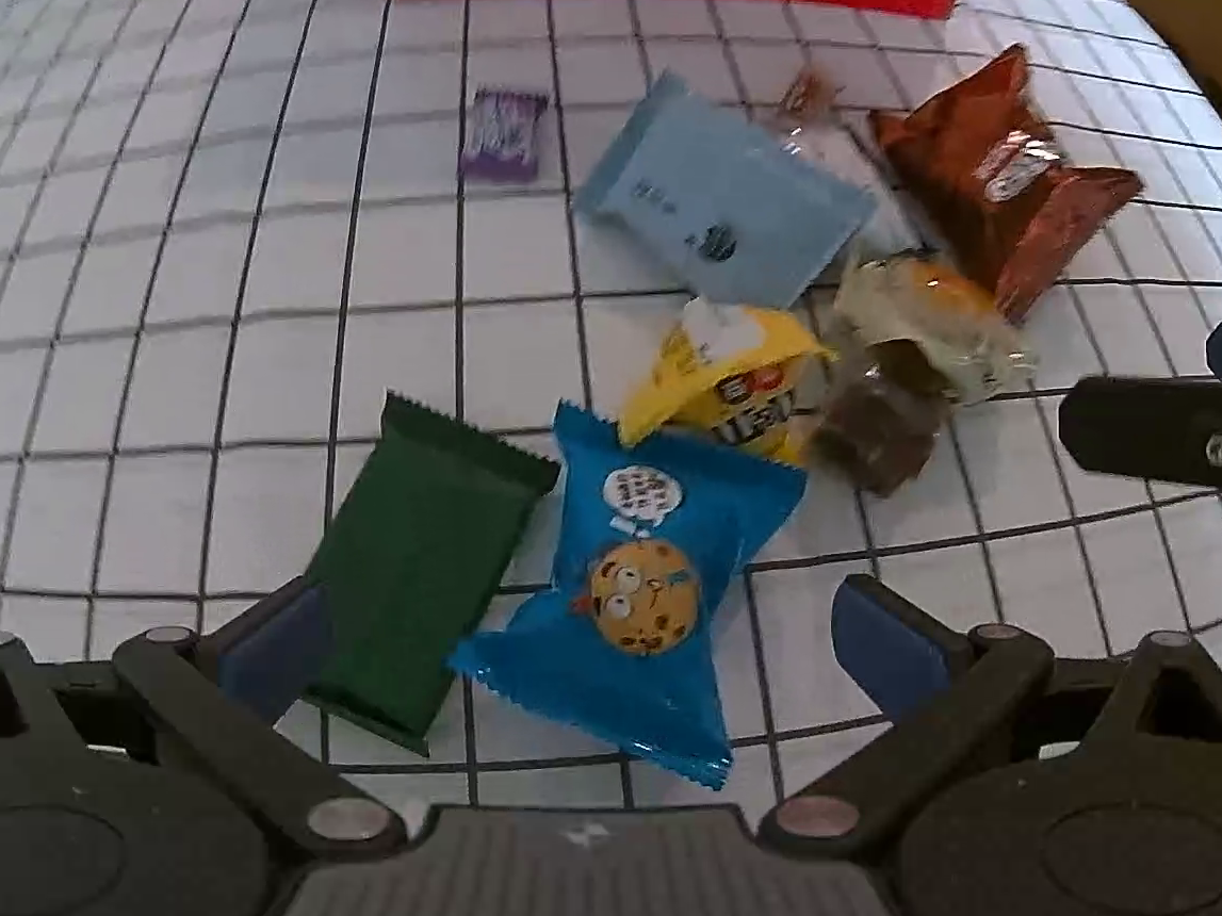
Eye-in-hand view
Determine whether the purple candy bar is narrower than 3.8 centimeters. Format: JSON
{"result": true}
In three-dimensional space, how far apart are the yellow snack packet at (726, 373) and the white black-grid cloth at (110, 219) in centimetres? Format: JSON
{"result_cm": 24.2}
